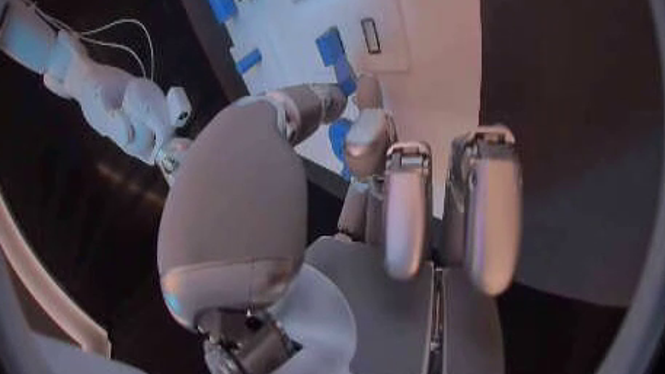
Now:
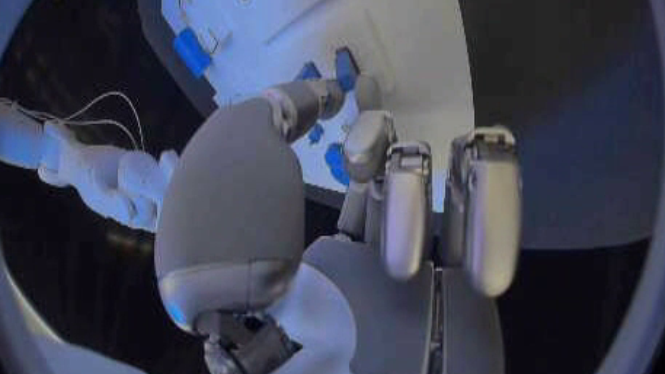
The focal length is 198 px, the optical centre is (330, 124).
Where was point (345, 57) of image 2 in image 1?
[368, 27]
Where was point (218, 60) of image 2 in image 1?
[245, 9]
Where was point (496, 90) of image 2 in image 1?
[503, 96]
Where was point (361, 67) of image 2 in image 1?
[381, 44]
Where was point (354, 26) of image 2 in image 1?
[381, 1]
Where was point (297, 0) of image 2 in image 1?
out of view
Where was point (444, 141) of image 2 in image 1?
[446, 137]
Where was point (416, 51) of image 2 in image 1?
[434, 38]
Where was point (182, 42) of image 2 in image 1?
out of view
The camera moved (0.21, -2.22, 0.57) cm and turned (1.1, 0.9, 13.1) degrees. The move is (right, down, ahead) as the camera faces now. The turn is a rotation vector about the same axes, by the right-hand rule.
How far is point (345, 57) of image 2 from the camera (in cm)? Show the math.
Match in image 1: (368, 27)
Lens distortion: too large to triangulate
Depth by eye ≈ 13.4 cm
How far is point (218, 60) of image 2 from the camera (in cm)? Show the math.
Match in image 1: (245, 9)
Lens distortion: too large to triangulate
Depth by eye ≈ 24.9 cm
